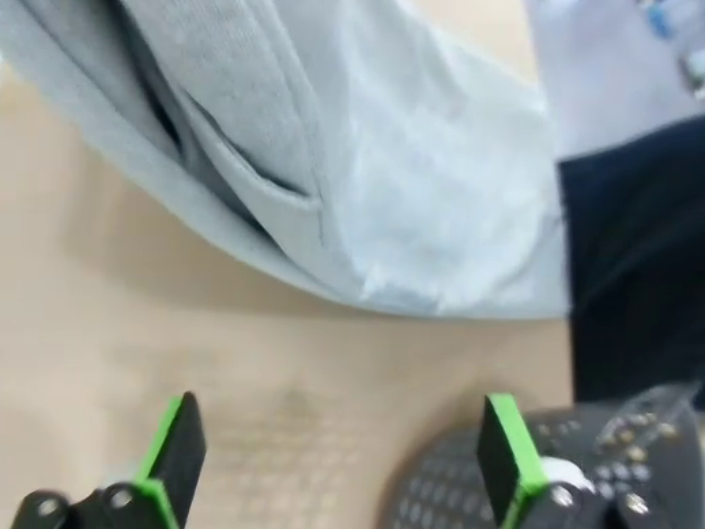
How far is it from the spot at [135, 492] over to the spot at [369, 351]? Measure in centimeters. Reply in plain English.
About 32.9 centimetres apart.
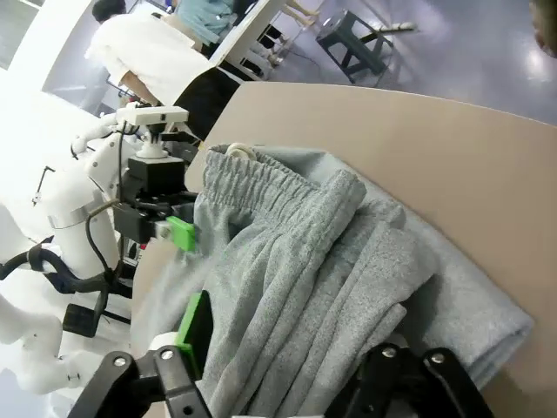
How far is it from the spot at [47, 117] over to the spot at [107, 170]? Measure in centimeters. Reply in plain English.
About 393.1 centimetres apart.
